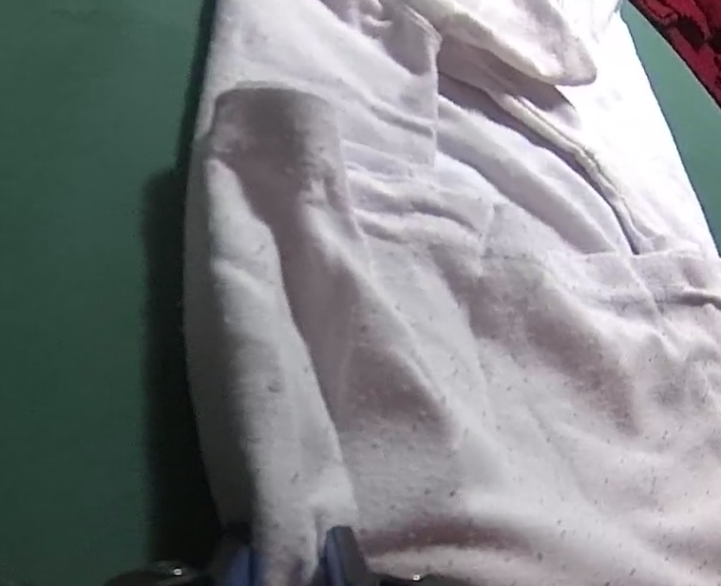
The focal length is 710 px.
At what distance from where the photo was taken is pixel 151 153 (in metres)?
0.208

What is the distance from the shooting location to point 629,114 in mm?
356

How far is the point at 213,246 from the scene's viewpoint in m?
0.181

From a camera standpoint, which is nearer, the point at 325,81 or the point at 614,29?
the point at 325,81

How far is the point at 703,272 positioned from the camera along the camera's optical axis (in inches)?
11.72

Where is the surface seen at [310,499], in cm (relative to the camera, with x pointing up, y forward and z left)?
(-4.3, 14.5, 1.0)

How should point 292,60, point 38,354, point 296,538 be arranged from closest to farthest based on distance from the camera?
point 296,538
point 38,354
point 292,60

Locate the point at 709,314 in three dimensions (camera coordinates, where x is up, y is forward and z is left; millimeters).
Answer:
(-6, 294, -158)

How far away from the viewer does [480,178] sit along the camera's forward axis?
28.1 cm

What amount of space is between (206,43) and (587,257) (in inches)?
6.75

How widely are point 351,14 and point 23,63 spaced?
0.436 ft

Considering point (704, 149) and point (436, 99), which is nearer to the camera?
point (436, 99)

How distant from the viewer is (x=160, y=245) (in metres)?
0.193

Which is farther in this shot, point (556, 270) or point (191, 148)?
point (556, 270)

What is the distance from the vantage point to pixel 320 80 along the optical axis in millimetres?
245

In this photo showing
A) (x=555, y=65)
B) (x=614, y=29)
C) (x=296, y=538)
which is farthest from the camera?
(x=614, y=29)

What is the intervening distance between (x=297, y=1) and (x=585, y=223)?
14.8 centimetres

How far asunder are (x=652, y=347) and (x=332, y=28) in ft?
0.578

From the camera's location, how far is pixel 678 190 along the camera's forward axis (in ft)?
1.120

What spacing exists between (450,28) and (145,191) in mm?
160

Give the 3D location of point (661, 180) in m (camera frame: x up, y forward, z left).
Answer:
(0.060, 0.337, -0.154)

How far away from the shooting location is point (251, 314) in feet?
0.554
